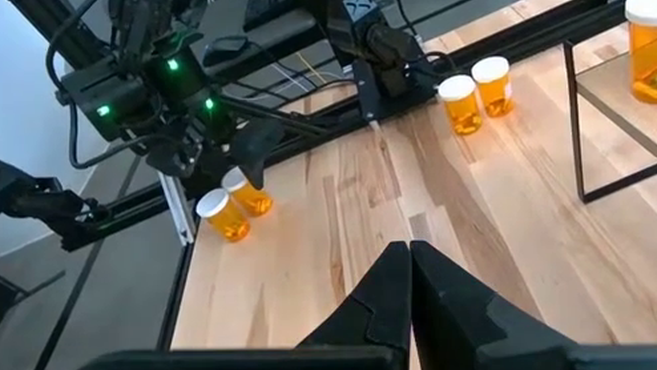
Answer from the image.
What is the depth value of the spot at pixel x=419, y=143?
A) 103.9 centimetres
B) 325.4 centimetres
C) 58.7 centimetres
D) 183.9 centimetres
C
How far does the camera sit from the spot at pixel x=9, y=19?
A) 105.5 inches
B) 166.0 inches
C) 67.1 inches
A
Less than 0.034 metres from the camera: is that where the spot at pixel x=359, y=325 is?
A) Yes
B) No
B
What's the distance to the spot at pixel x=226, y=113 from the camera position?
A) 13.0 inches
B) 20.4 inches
B
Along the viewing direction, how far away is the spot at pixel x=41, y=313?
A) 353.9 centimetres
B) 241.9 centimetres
B
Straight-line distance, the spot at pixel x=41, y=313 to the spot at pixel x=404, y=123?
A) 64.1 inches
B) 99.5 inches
B
